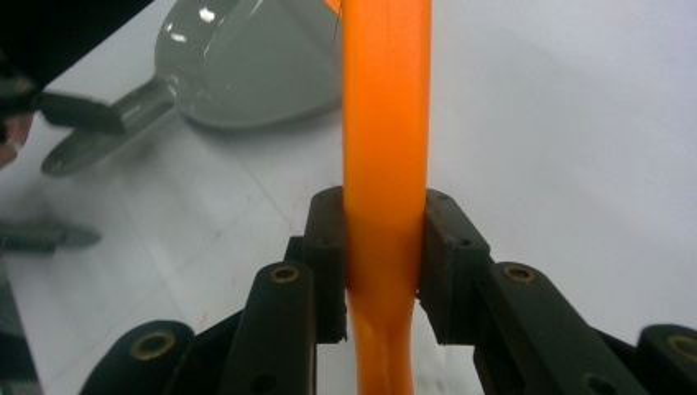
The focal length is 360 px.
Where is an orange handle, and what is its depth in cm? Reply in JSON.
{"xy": [385, 23], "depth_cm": 8.0}
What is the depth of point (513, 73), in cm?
22.3
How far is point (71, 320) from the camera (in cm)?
24.7
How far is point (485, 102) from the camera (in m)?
0.222
